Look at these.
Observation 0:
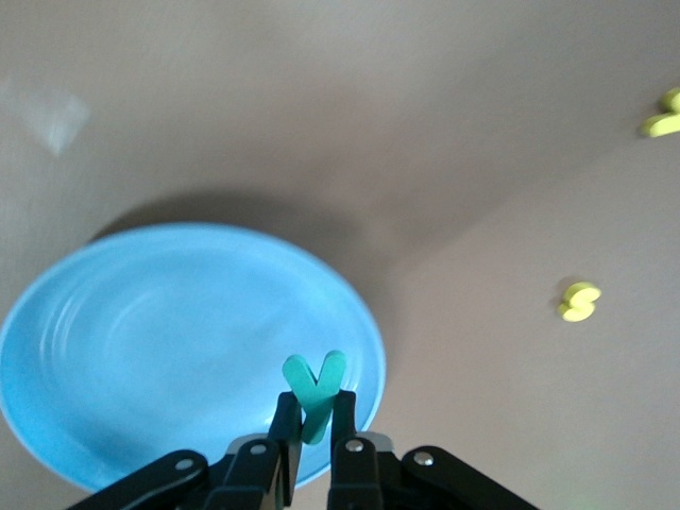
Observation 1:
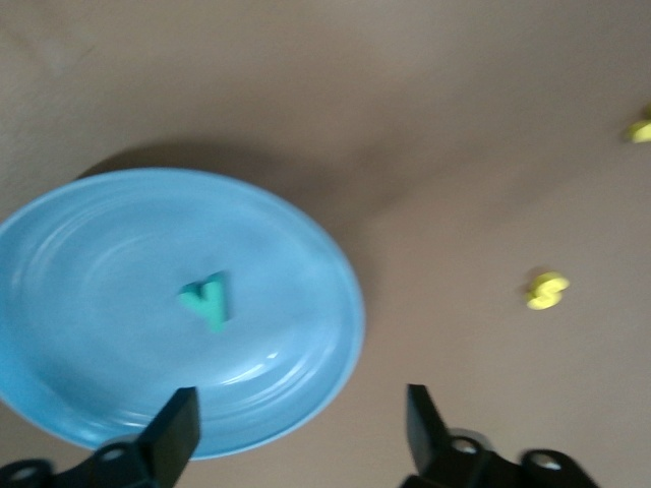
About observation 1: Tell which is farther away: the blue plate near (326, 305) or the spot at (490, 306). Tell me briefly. Looks like the spot at (490, 306).
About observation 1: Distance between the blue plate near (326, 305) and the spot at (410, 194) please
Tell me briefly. Close to 80 millimeters.
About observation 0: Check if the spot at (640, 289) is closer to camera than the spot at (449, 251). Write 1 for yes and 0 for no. 0
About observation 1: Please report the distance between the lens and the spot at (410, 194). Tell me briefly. About 218 millimeters.
